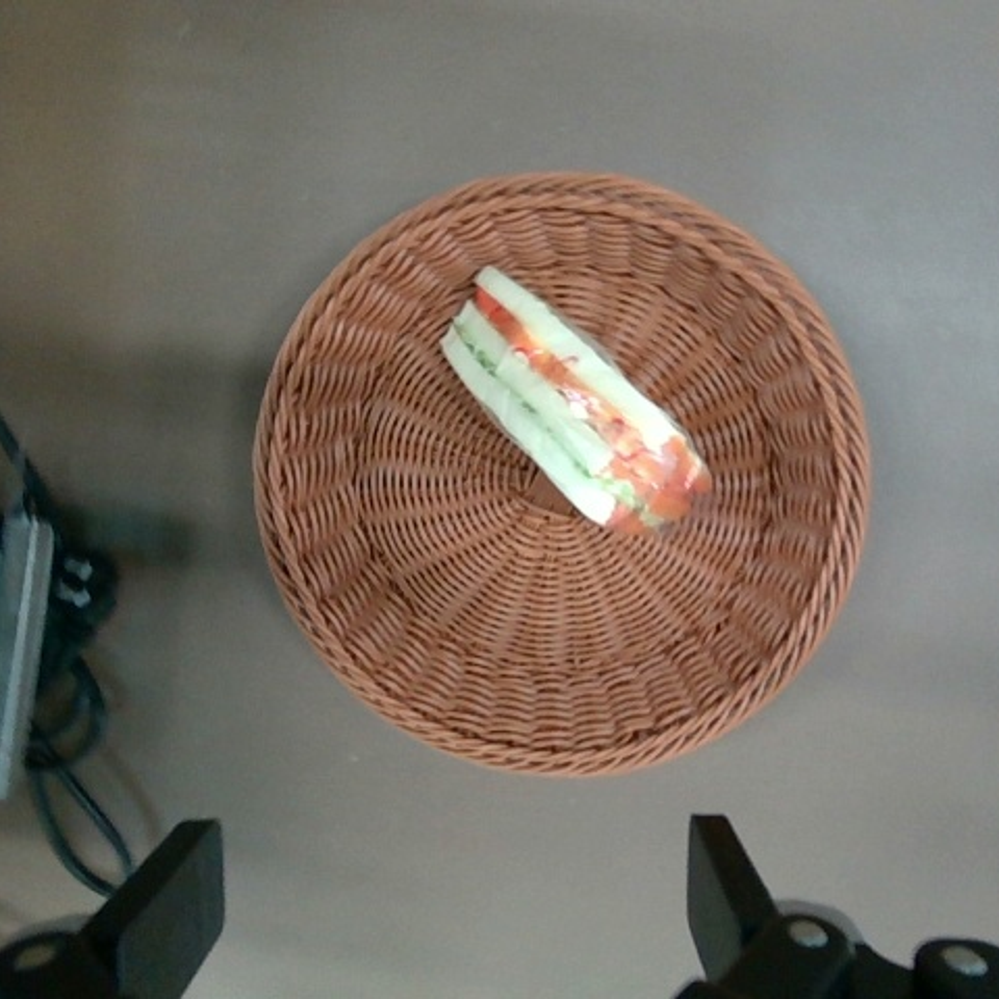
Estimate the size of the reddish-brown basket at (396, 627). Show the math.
True size: about 29.1 cm
Opposite edges: (254, 475), (868, 475)
Apparent size = 868 - 254 = 614 px
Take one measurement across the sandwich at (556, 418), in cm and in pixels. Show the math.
True size: about 5.0 cm
Opposite edges: (526, 450), (612, 361)
Apparent size = sqrt((612 - 526)^2 + (450 - 361)^2) = 124 px
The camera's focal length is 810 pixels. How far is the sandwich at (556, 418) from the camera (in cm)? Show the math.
Depth = focal length * true size / apparent size = 810 * 5.0 / 124 = 32.7 cm
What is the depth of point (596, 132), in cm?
39.7
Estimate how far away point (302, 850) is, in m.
0.502
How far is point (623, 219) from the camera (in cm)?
36.0
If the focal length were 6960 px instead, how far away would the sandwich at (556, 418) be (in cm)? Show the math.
Depth = focal length * true size / apparent size = 6960 * 5.0 / 124 = 280.6 cm
